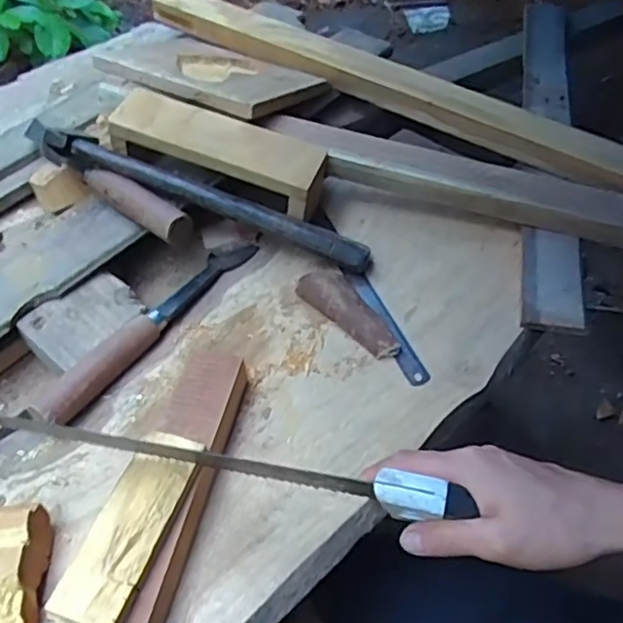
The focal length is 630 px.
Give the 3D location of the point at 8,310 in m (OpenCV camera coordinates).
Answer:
(-0.262, -0.001, 0.546)

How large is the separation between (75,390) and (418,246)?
1.133ft

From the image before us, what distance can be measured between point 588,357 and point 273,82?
0.90 metres

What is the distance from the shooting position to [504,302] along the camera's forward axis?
58.1 cm

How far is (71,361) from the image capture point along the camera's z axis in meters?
0.54

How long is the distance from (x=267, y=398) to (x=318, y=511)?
0.11 m

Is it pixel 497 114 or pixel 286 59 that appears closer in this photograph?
pixel 497 114

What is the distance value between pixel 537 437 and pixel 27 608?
962mm

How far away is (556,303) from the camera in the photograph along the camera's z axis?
555 mm

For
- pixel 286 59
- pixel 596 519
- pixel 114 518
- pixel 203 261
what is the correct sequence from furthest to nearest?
pixel 286 59 > pixel 203 261 > pixel 114 518 > pixel 596 519

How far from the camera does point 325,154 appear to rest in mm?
622

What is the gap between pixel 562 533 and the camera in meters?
0.34

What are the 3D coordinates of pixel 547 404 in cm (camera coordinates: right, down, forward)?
(45.4, 18.0, 121.7)

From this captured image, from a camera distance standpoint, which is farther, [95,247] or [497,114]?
[497,114]

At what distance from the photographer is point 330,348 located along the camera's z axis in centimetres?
55.6

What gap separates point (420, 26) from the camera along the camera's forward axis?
7.301 feet

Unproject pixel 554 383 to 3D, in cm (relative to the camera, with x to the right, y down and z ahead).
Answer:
(48.0, 14.2, 125.0)

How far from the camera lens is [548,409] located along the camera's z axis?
1.21 meters

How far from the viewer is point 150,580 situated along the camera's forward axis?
405 mm

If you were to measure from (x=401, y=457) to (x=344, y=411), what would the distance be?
12.8 centimetres

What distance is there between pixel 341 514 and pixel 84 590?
0.587 feet

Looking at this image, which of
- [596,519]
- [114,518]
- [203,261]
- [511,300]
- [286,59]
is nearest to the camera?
[596,519]
